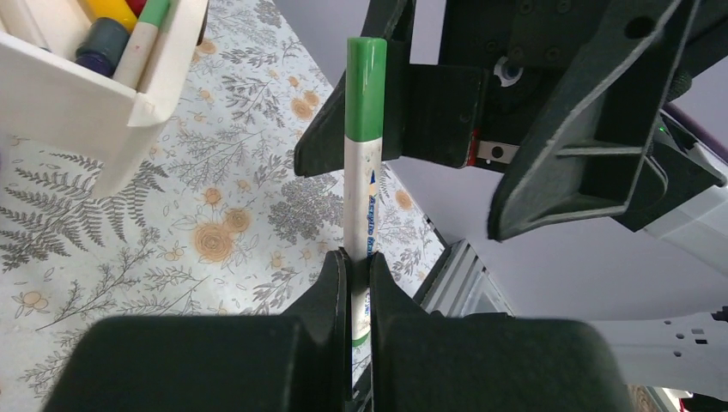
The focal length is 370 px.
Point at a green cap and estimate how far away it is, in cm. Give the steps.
Pixel: (367, 49)
Edge pixels: (362, 142), (367, 38)
Size in the image = √((367 − 362)² + (142 − 38)²) = 104 px
Real size ≈ 3.1 cm
Distance = focal length × real size / size in the image = 370 × 3.1 / 104 = 11.0 cm
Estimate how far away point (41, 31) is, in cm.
20.5
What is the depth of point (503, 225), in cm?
9.9
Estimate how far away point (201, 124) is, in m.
0.45
